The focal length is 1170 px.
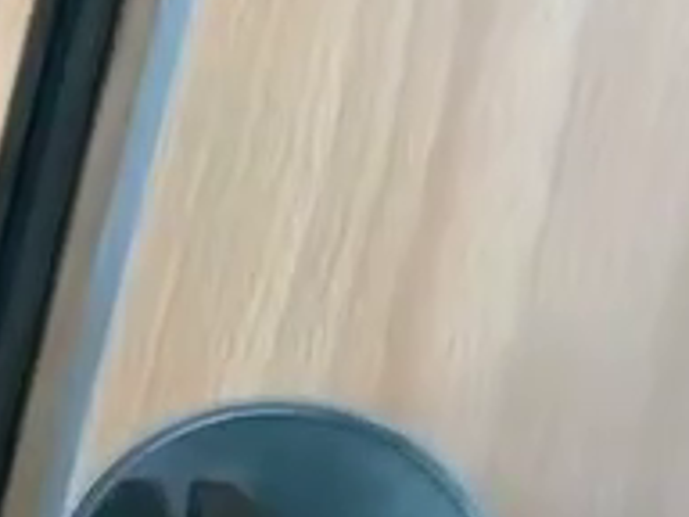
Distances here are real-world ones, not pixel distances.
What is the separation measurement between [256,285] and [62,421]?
0.058 meters

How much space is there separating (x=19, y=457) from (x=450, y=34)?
14.2cm

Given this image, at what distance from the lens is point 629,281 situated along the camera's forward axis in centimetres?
26.4

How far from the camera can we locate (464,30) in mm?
273

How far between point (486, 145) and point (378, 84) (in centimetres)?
2.7

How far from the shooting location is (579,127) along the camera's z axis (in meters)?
0.269

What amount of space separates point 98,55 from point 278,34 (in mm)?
53

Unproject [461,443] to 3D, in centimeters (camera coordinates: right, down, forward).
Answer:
(2.3, 3.9, 25.5)

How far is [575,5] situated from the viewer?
0.900 ft

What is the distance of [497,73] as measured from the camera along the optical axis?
271 millimetres

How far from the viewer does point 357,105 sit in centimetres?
26.9

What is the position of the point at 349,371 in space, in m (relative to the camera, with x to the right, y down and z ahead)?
(0.000, 0.025, 0.257)

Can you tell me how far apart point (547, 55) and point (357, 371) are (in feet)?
0.264

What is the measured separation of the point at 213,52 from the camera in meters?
0.270

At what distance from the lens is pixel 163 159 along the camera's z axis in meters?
0.267

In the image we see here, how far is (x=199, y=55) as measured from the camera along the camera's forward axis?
0.886 feet

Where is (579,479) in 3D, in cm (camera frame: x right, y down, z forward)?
(4.7, 4.6, 25.5)
